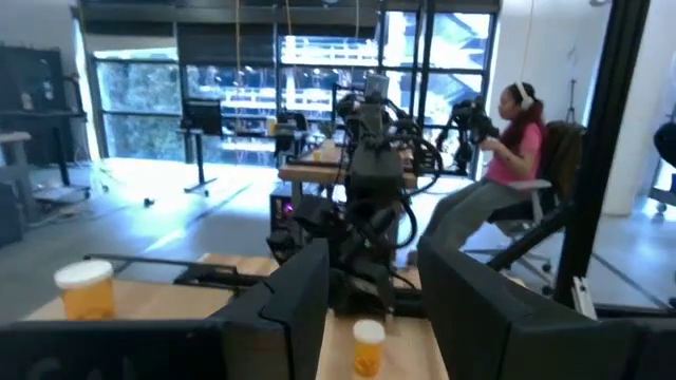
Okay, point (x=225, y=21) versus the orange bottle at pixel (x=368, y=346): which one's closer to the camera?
the orange bottle at pixel (x=368, y=346)
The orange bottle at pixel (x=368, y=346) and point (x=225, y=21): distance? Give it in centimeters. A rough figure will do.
458 cm
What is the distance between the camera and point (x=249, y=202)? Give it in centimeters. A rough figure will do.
373 cm
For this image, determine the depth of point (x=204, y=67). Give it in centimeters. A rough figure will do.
429 cm
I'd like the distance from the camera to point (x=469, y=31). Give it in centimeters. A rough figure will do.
400 cm
